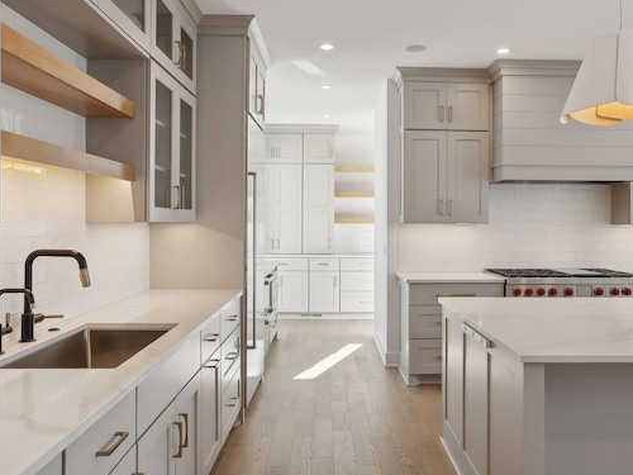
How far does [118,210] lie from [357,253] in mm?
4826

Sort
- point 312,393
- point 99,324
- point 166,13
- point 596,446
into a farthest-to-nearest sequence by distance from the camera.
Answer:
point 312,393 > point 166,13 > point 99,324 > point 596,446

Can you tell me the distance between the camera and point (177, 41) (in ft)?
9.63

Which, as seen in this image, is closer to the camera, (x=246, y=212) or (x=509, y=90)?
(x=246, y=212)

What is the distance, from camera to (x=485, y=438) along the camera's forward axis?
7.30 ft

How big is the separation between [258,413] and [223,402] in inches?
33.7

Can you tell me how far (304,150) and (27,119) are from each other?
5107mm

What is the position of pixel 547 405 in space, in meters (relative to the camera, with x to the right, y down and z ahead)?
(0.84, 0.61, 1.91)

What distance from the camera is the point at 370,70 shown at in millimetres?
4468

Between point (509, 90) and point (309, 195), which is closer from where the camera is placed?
point (509, 90)

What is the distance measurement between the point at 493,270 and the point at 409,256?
0.74 meters

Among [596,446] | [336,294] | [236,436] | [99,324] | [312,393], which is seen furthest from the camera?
[336,294]

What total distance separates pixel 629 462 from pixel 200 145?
2.83m

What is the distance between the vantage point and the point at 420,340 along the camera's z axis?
427cm

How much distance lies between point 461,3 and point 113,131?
6.85 feet

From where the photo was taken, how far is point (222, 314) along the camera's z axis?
9.34 feet

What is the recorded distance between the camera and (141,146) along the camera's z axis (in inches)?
100

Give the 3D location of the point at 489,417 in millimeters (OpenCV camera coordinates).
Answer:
(713, 740, 2170)

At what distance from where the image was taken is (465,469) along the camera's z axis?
8.45 ft

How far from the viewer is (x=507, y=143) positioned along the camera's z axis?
4194 millimetres

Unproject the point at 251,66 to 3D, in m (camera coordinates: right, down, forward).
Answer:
(-0.44, -1.15, 3.57)

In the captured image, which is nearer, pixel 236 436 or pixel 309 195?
pixel 236 436

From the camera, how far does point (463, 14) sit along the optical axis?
10.6ft
